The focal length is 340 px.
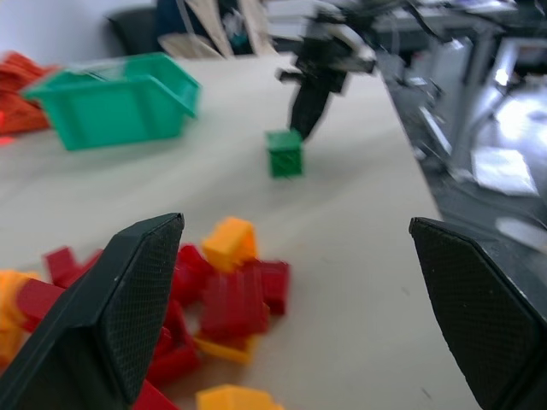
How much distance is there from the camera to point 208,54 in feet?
3.153

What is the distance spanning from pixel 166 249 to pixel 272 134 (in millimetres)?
257

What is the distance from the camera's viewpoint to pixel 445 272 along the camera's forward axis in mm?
83

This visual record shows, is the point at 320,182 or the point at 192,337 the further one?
the point at 320,182

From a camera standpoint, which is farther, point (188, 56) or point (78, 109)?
point (188, 56)

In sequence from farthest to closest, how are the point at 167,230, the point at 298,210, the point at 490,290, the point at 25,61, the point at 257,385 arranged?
the point at 25,61 > the point at 298,210 > the point at 257,385 > the point at 167,230 > the point at 490,290

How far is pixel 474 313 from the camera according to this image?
72 millimetres

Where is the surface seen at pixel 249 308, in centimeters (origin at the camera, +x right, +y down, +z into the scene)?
(-1.2, 5.1, 16.7)

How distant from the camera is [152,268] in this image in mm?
77

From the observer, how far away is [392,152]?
0.346 m

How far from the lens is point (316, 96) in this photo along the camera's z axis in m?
0.330

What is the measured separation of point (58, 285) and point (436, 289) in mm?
199

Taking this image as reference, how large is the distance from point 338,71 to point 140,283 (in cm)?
29.6

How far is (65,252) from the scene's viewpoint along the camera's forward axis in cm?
21.5

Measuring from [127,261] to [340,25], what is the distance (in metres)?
0.294

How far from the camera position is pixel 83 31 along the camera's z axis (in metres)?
0.855

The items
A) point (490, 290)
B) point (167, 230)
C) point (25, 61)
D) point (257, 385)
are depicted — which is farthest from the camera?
point (25, 61)

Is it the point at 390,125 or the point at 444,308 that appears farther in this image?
the point at 390,125

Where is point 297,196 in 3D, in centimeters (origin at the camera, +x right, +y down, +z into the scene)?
(2.1, -0.8, 29.5)

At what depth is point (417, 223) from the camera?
10.0 cm

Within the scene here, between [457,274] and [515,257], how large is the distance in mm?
12

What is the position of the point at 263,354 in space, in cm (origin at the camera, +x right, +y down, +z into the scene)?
(-0.5, 7.6, 17.2)

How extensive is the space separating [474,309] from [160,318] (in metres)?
0.072
